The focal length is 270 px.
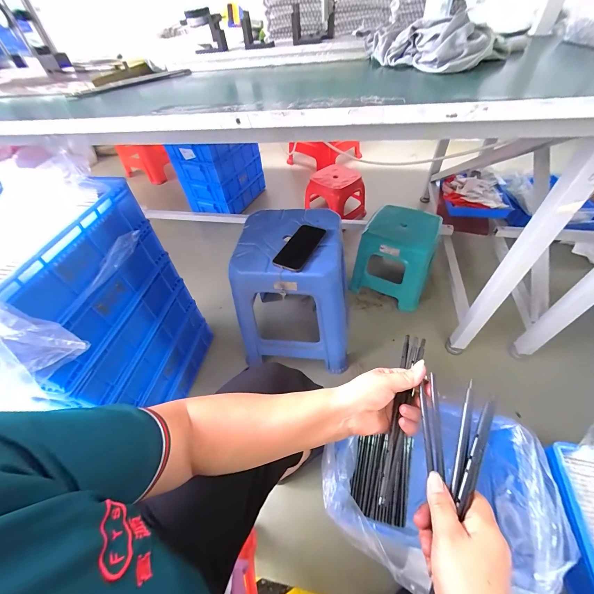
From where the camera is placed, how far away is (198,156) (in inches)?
50.58

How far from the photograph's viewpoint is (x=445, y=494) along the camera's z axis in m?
0.279

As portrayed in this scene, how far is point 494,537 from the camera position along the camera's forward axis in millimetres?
237

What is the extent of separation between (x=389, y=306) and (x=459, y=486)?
82.8 cm

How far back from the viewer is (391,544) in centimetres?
54.4

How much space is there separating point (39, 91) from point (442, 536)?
1097 mm

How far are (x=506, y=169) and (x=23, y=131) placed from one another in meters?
1.778

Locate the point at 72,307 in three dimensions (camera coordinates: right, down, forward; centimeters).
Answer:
(-42.0, 2.1, 50.1)

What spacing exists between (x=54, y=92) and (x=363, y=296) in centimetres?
108.3

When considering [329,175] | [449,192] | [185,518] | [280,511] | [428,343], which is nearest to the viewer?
[185,518]

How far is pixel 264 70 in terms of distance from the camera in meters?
0.601

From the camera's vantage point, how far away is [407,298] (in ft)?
3.247

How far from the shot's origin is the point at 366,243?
95.5 cm

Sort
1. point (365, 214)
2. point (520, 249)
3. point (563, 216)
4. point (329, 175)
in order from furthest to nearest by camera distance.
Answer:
1. point (365, 214)
2. point (329, 175)
3. point (520, 249)
4. point (563, 216)

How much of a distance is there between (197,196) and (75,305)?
3.833 ft

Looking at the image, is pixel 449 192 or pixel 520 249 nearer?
pixel 520 249

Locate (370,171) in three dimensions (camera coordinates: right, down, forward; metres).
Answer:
(0.412, -0.701, 1.499)

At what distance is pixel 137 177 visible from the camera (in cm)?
207.0

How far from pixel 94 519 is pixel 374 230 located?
93.7 centimetres

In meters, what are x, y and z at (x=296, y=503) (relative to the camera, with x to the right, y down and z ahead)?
(0.000, 0.535, 0.694)

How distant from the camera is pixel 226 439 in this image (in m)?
0.319

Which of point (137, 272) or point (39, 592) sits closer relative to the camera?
point (39, 592)

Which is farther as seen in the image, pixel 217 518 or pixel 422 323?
pixel 422 323
